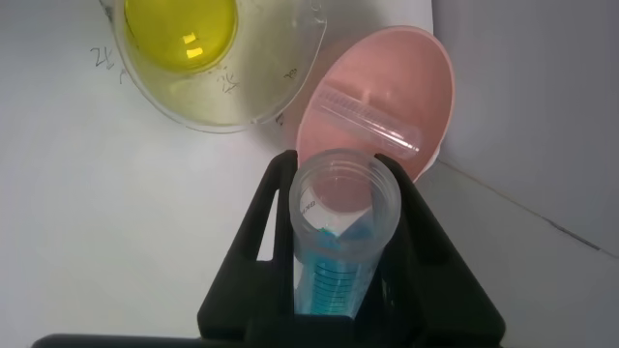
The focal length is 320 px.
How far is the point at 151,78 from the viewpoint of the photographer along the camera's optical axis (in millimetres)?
207

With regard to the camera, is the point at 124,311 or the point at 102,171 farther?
the point at 124,311

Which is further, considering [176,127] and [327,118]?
[327,118]

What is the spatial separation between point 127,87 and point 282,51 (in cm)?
11.3

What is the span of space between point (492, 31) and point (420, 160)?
123 millimetres

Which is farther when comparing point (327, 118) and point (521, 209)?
point (521, 209)

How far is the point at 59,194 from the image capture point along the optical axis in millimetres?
213

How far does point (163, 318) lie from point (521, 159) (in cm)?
39.9

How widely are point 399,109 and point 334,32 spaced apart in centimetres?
9.1

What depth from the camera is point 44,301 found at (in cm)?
24.4

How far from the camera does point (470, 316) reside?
0.214 feet

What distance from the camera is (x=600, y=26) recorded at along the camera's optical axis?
200mm

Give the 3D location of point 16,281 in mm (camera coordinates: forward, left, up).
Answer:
(226, 211, -76)

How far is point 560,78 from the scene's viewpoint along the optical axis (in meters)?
0.239

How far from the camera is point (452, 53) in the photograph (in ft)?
1.018

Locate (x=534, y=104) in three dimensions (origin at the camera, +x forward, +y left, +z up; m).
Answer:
(0.270, -0.197, 0.063)

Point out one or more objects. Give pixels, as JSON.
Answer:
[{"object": "empty clear ridged tube", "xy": [371, 117]}]

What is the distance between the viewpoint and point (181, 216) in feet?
0.884
